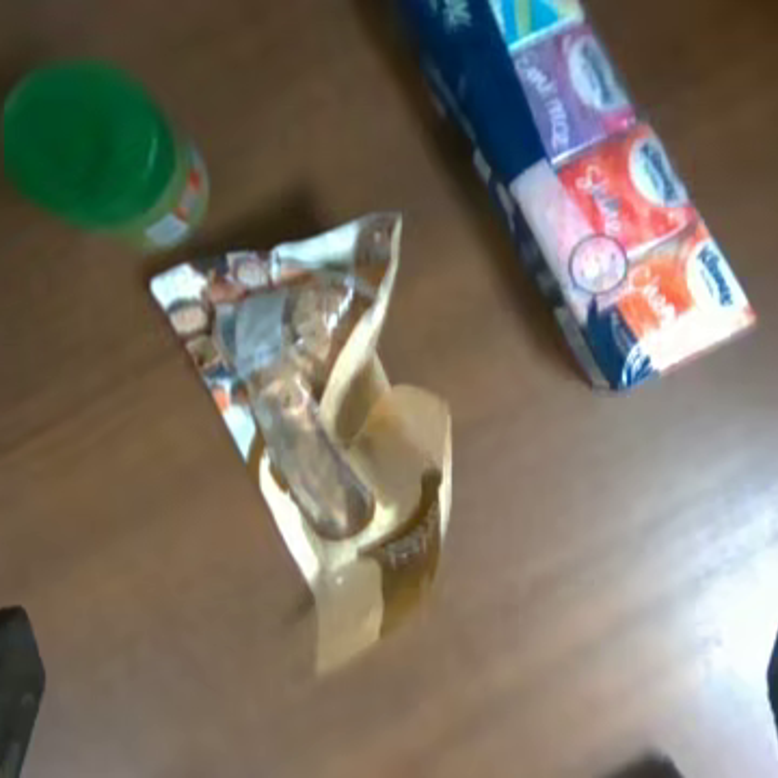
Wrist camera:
Of the two sideways gaps around the green-lidded jar, is the gap to the left border the larger one? no
Suppose a coordinate system puts the printed snack packet seen at (277, 314) at a lower x than the green-lidded jar. Toward which image side, left or right, does x increase? left
